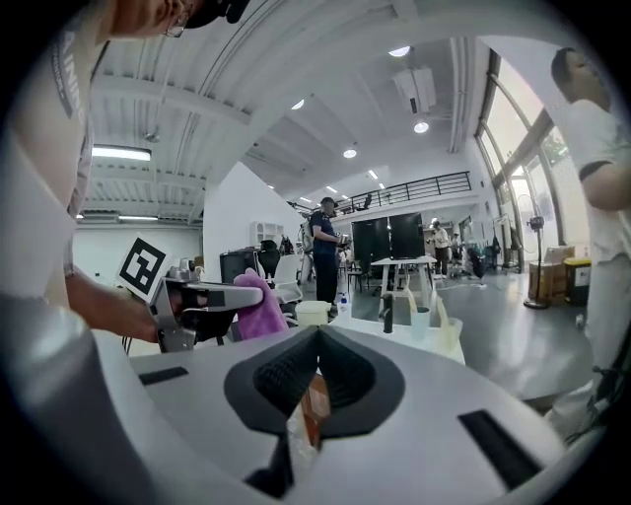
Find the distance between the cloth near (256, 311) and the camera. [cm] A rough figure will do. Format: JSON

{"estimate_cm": 20}

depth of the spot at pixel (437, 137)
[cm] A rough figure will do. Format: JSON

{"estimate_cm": 417}

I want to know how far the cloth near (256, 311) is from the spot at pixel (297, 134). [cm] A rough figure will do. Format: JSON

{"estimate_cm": 726}

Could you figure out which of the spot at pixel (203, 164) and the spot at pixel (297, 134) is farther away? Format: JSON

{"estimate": "spot at pixel (297, 134)"}

